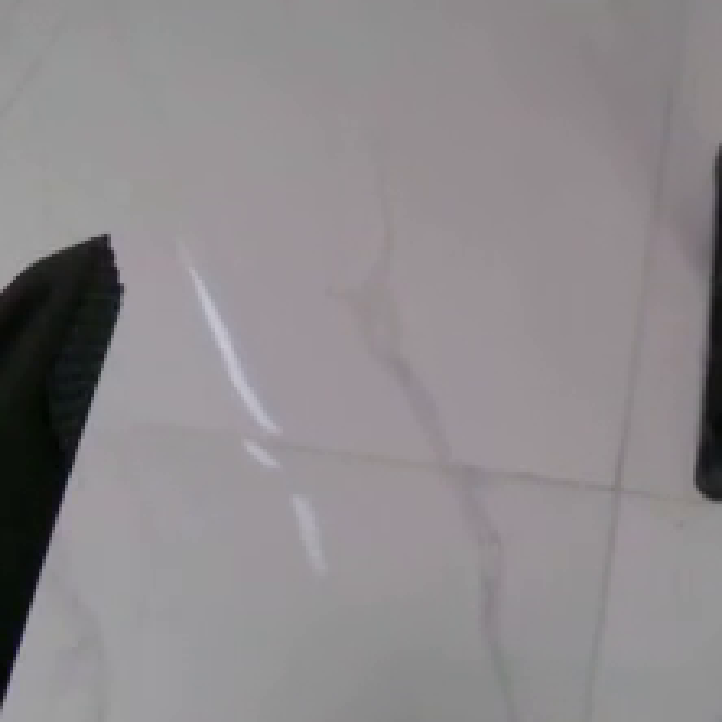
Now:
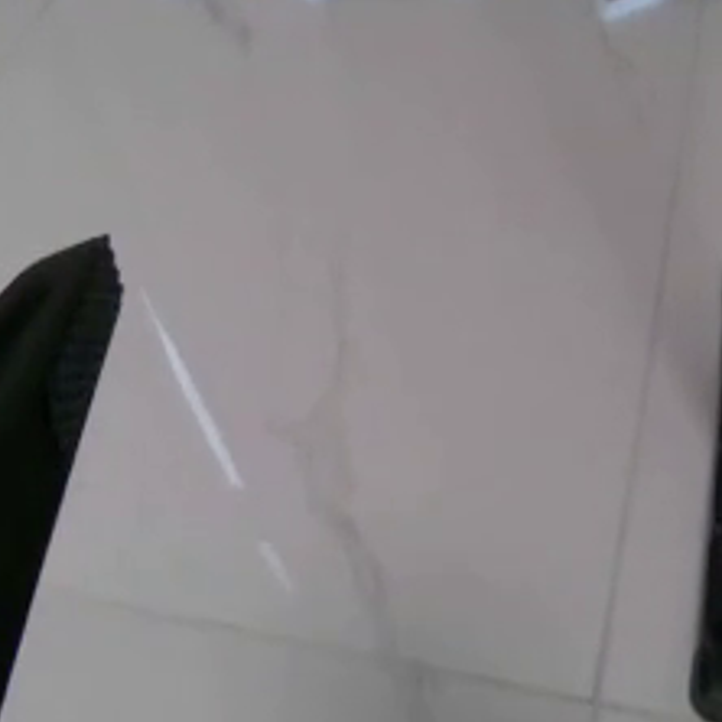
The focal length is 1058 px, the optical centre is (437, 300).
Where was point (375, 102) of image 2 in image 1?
[405, 33]
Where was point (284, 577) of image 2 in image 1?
[350, 408]
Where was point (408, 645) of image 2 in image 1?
[458, 454]
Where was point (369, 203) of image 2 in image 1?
[405, 114]
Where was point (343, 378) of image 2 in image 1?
[391, 254]
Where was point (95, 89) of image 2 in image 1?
[156, 31]
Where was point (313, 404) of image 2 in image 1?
[367, 275]
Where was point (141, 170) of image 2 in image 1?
[203, 96]
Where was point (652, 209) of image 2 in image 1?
[650, 111]
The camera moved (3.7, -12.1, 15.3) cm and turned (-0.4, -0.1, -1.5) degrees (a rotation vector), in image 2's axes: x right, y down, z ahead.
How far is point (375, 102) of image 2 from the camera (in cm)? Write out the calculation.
Same point in image 1: (405, 33)
Lens distortion: small
With the camera's turn undone = (405, 33) rotated by (0.4, 0.1, 1.5) degrees = (414, 24)
Shift in y = 24 - 102 = -78 px
Pixels from centre = 24 - 300 = -276 px
Depth = (focal length × move down - pixels from centre × move ahead) / shift = (1058 × (-12.1) - (-276) × 15.3) / (-78) = (-12801.8 - (-4222.8)) / (-78) = -8579 / (-78) = 110.0 cm
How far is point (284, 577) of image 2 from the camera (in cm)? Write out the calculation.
Same point in image 1: (350, 408)
Lens distortion: small
With the camera's turn undone = (350, 408) rotated by (0.4, 0.1, 1.5) degrees = (349, 398)
Shift in y = 398 - 577 = -179 px
Pixels from centre = 398 - 300 = 98 px
Depth = (focal length × move down - pixels from centre × move ahead) / shift = (1058 × (-12.1) - 98 × 15.3) / (-179) = (-12801.8 - 1499.4) / (-179) = -14301.2 / (-179) = 79.9 cm
